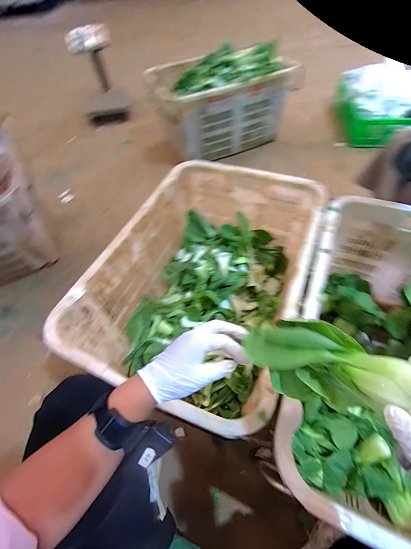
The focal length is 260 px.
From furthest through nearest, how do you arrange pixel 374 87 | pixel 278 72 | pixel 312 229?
1. pixel 374 87
2. pixel 278 72
3. pixel 312 229

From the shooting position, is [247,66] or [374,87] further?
[374,87]

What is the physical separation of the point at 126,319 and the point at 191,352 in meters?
0.503

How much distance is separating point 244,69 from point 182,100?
0.355 metres

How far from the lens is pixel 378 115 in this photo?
1297 millimetres

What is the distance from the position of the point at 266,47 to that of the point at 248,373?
4.894 feet

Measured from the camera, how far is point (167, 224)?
82.5 centimetres

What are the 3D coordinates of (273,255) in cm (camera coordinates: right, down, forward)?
(24.4, -6.9, 92.2)

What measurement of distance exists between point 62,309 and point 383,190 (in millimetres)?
895

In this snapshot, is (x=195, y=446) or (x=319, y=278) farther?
(x=195, y=446)

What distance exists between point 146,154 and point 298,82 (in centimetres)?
97.6

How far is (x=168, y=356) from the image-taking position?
32.7 cm

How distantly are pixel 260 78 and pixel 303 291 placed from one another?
3.785ft

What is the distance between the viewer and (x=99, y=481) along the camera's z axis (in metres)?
0.300

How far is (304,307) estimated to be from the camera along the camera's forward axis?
0.509 metres

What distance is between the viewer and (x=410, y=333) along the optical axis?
76.5cm

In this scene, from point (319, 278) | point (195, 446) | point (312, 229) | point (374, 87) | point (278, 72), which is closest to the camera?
point (319, 278)

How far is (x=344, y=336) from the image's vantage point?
301mm

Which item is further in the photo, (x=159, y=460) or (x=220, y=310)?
(x=220, y=310)

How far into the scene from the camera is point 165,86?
1.363 m

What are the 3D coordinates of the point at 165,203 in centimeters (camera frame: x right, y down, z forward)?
(-11.9, -21.4, 77.9)

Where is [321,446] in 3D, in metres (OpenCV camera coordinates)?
(0.267, 0.394, 0.594)

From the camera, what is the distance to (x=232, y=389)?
71.0cm
